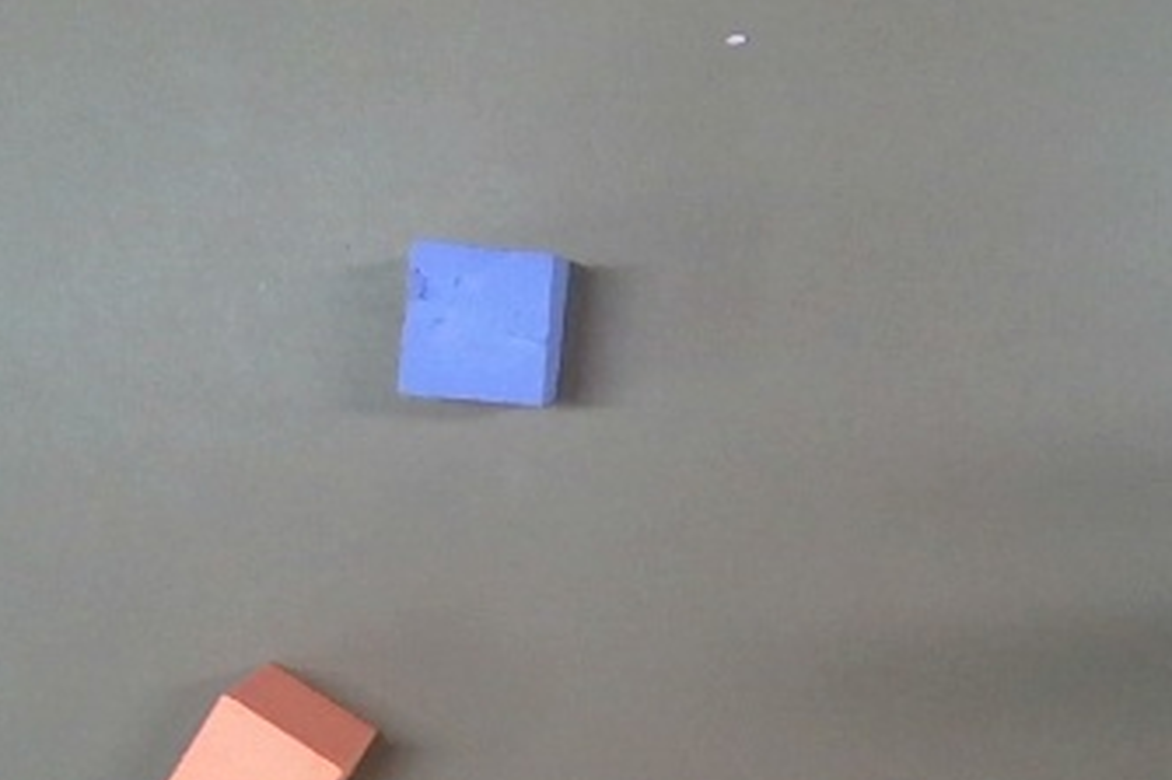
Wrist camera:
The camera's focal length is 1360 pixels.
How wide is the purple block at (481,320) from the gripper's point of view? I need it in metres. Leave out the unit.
0.068
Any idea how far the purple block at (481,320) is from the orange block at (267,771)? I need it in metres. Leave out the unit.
0.209
